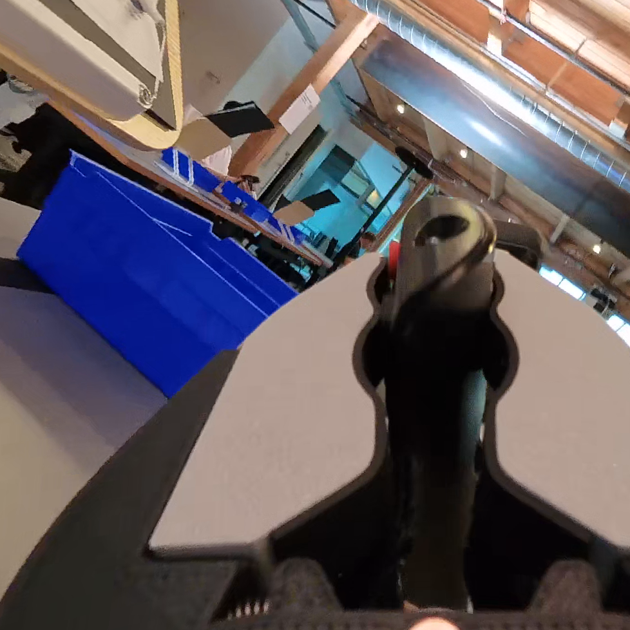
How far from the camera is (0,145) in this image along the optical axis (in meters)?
4.290

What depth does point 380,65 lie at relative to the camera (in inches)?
187.99

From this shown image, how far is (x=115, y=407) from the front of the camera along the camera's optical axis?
39.2 cm

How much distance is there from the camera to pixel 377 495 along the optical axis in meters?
0.072

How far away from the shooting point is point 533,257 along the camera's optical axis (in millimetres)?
239

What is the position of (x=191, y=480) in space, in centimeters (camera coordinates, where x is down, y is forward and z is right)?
(2.2, 7.6, -1.4)

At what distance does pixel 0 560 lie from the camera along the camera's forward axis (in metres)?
0.242

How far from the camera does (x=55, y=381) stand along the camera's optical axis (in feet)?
1.244

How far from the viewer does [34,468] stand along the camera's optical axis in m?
0.298

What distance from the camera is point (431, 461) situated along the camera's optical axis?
10.4 cm
